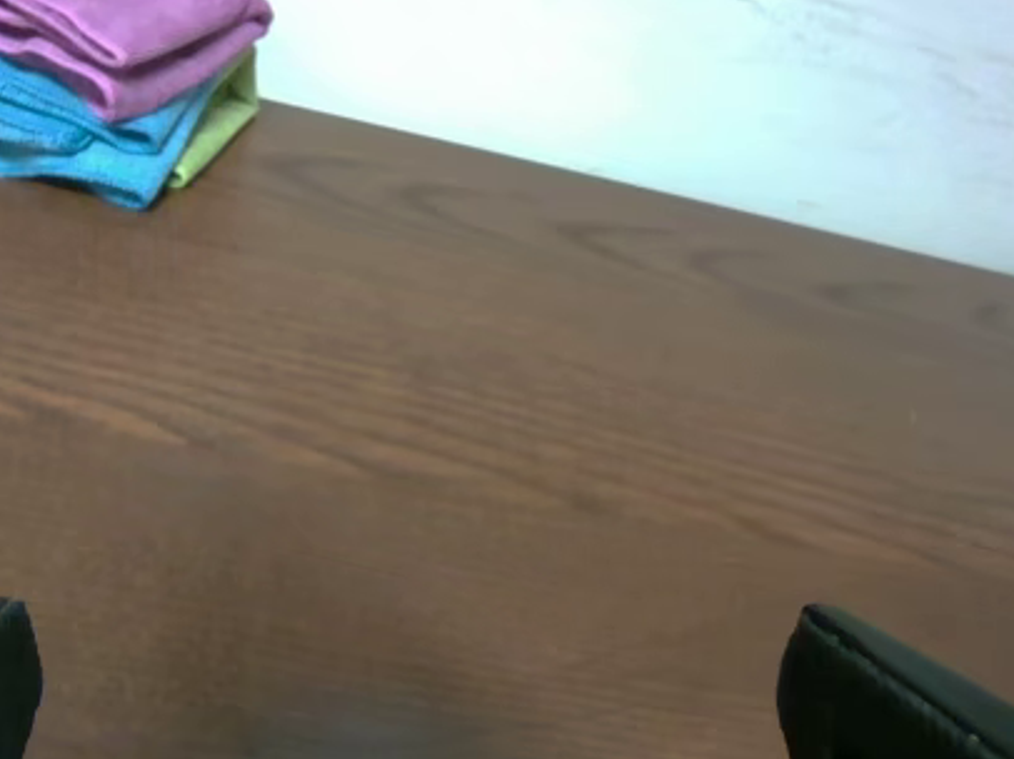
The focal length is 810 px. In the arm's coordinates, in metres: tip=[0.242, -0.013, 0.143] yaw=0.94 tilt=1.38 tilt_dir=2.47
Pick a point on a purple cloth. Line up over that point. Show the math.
Purple cloth: at (111, 8)
Where the gripper would land: below the picture
Error right in the picture ≈ -0.139 m
Error up in the picture ≈ 0.373 m
Picture right, in the arm's axes = (cos(yaw), sin(yaw)) = (cos(0.94), sin(0.94)) = (0.590, 0.808)
Picture up, in the arm's axes = (-sin(yaw), cos(yaw)) = (-0.808, 0.590)
Move = error right * picture right + error up * picture up = -0.139 * (0.590, 0.808) + 0.373 * (-0.808, 0.590) = (-0.383, 0.108) m
New position = tip + move = (0.242, -0.013) + (-0.383, 0.108) = (-0.141, 0.095) m
Length of the move = sqrt((-0.383)^2 + 0.108^2) = 0.398 m
Lined up before moving (within 0.02 m)? 0.398 >= 0.02, so no
